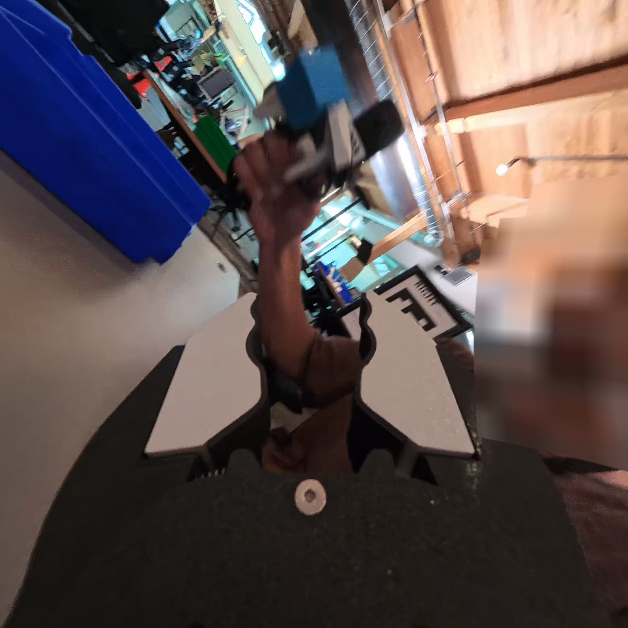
- Tell me the depth offset from the blue block @ (311, 89) to the surface at (135, 36).
- 1.657 meters.
- Tell me the depth offset from the surface at (155, 143) to the surface at (357, 2).
- 2.272 meters.
- Tell me the depth offset from the surface at (210, 491) to the surface at (120, 135).
- 0.383 meters.
- i need the depth for the surface at (301, 397)
- 0.527 meters.
- what depth is the surface at (94, 82) at
- 0.399 meters.
- Measure how far the surface at (155, 143) and the blue block @ (311, 89) are from each other.
- 0.427 meters.
